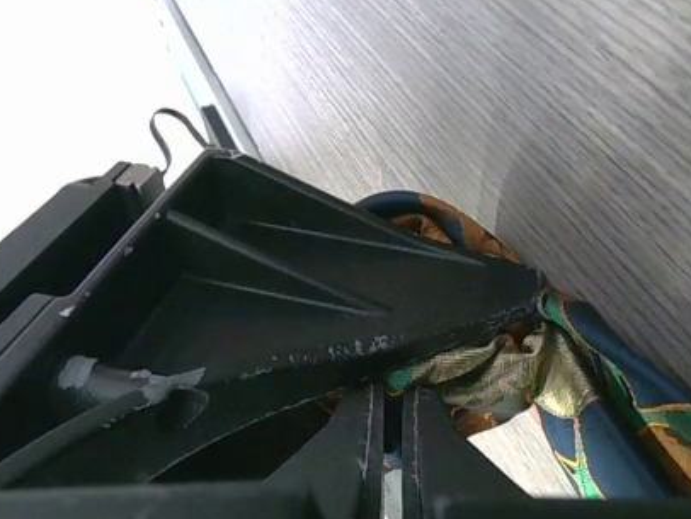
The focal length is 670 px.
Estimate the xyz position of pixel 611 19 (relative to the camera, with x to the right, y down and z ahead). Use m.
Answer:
(0.042, -0.038, 0.104)

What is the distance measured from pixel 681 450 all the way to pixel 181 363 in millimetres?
89

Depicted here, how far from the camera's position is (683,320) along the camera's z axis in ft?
0.35

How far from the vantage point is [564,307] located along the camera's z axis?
0.14 metres

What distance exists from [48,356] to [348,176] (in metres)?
0.17

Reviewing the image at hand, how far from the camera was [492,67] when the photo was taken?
5.57 inches

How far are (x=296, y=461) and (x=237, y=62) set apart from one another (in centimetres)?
34.8

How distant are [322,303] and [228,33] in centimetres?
30.3

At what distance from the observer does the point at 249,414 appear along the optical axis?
0.12 m

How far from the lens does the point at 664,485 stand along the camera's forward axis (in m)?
0.11

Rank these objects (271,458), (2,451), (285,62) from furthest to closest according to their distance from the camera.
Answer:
(285,62), (271,458), (2,451)

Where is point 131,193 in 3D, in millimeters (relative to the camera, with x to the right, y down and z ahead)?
(-47, -14, 154)

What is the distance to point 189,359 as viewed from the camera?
4.84 inches

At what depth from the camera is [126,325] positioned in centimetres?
12.8

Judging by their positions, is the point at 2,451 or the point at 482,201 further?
the point at 482,201

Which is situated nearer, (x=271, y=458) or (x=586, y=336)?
(x=586, y=336)

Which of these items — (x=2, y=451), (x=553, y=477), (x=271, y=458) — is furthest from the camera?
(x=553, y=477)

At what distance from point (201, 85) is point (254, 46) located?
0.694ft

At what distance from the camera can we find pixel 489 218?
0.16 meters

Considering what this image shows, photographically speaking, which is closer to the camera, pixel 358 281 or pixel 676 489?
pixel 676 489

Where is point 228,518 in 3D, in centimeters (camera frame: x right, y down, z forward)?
(-0.6, 1.3, 3.4)

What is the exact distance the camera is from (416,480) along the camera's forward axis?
3.31 inches

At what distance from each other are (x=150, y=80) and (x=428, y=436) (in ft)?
2.43
